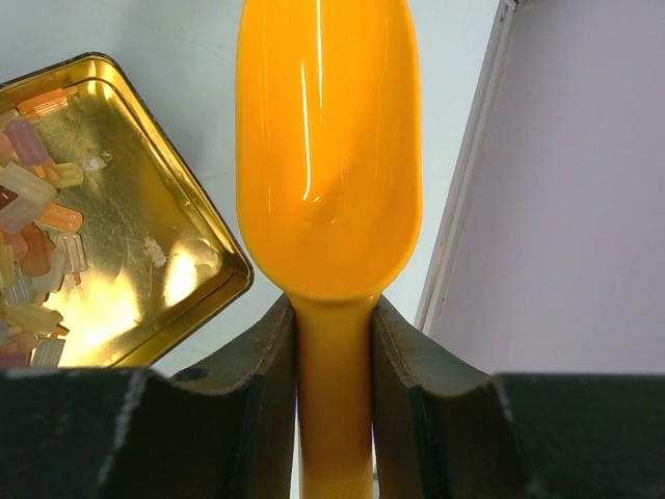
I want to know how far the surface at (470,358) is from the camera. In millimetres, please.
458 mm.
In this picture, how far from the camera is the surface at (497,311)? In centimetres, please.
44.7 cm.
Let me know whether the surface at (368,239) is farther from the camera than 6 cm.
Yes.
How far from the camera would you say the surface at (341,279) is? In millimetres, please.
113 mm.
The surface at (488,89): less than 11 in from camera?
No.
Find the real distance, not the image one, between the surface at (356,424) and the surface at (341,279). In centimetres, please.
4.2 cm.
